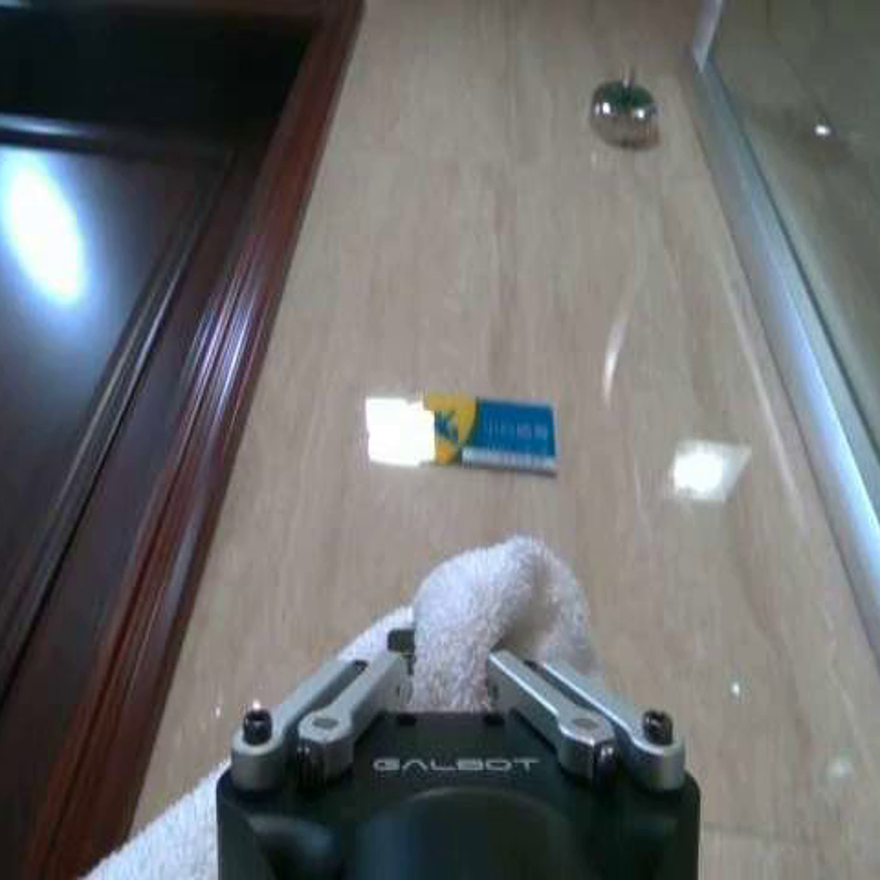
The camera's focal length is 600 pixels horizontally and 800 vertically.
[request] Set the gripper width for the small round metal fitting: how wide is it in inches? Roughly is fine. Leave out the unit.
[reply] 3
